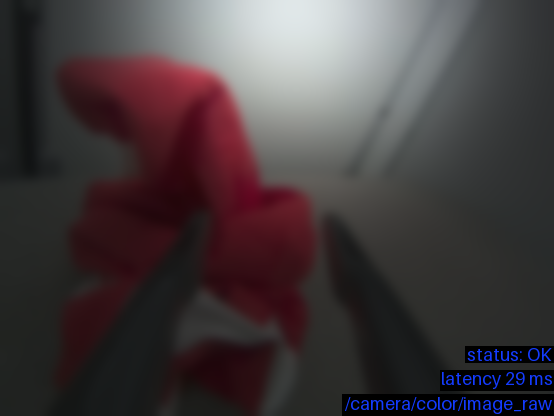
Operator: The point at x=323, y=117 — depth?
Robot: around 925 millimetres
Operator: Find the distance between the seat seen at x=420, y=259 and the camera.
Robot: around 391 millimetres
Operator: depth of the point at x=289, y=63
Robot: around 729 millimetres
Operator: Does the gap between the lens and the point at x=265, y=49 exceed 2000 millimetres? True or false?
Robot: false
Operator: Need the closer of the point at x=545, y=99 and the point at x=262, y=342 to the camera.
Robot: the point at x=262, y=342
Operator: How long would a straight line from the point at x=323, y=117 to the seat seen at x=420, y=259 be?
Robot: around 650 millimetres
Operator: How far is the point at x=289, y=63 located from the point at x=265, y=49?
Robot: around 87 millimetres
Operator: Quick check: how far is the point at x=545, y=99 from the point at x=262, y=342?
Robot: around 937 millimetres
